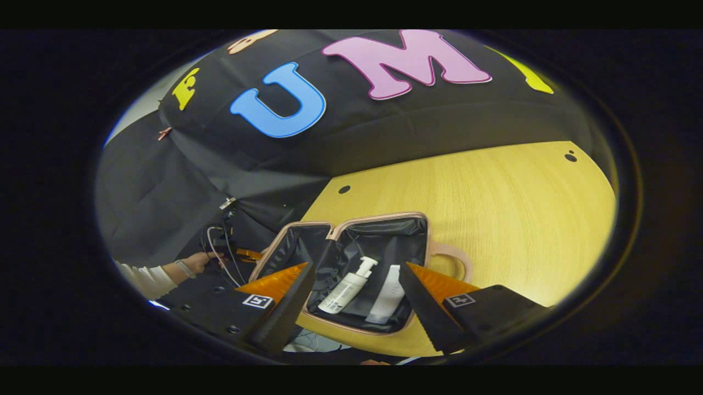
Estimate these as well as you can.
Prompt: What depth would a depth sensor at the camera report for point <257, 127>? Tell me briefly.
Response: Its depth is about 17.8 in.

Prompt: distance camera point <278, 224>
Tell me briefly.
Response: It's 30.4 in away.

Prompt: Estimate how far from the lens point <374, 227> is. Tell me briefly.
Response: Estimated at 14.5 in.

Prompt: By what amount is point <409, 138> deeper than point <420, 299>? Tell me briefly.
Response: Point <409, 138> is farther by 15.4 in.

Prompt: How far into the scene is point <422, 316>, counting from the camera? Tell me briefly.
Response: I'd say 3.2 in.

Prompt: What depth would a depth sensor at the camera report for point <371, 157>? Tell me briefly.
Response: Depth: 23.4 in.

